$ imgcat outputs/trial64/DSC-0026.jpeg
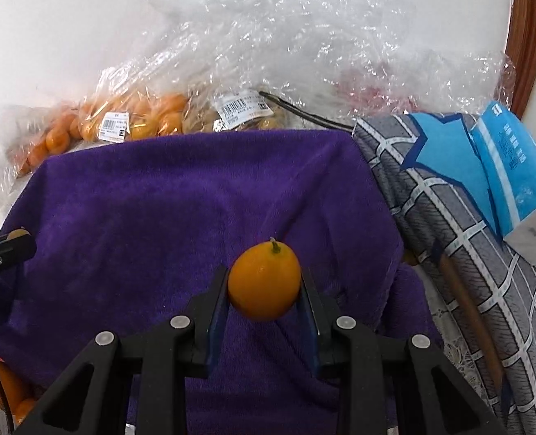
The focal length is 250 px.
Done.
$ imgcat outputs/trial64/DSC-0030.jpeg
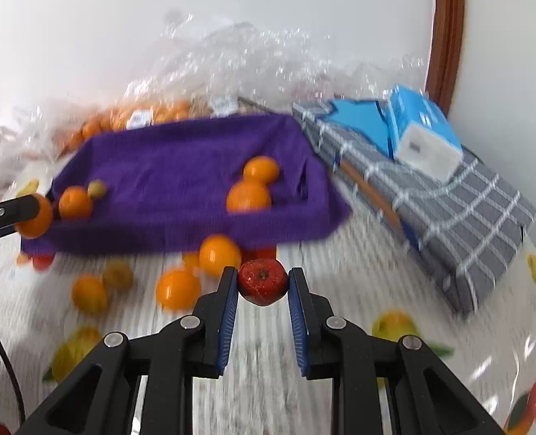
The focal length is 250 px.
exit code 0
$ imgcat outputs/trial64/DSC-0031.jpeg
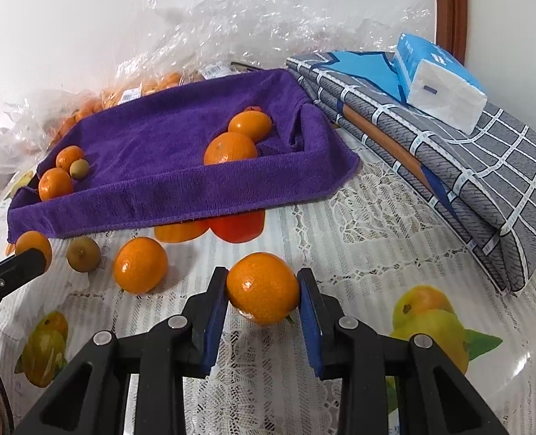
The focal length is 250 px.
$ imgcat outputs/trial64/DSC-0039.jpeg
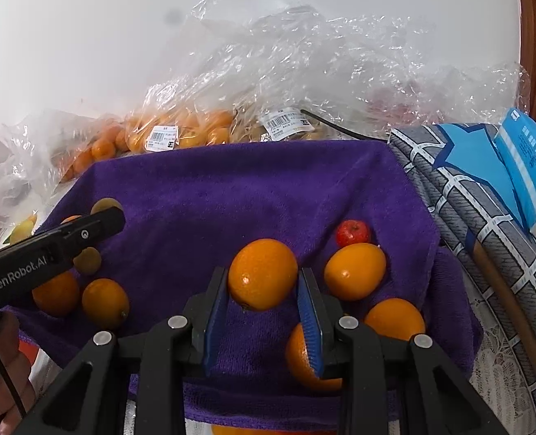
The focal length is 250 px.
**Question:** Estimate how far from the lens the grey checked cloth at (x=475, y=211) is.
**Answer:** 12.4 centimetres, roughly.

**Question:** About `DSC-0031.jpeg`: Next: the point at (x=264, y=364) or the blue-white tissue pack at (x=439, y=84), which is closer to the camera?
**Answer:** The point at (x=264, y=364) is closer to the camera.

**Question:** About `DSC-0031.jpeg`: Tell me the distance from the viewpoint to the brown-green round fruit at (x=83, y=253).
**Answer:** Depth: 14.4 centimetres.

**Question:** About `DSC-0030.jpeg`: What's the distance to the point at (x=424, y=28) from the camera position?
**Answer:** Looks like 37.5 centimetres.

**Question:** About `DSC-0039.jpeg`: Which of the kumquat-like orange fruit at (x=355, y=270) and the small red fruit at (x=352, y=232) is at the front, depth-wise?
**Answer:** The kumquat-like orange fruit is the nearer one.

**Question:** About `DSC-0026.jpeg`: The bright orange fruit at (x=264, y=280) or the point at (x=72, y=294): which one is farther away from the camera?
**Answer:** I think the point at (x=72, y=294).

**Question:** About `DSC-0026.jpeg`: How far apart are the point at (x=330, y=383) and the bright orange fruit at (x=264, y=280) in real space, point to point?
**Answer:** Estimated: 7.5 centimetres.

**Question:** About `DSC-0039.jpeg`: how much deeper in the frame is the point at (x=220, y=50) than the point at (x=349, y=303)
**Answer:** Around 15.7 centimetres, I think.

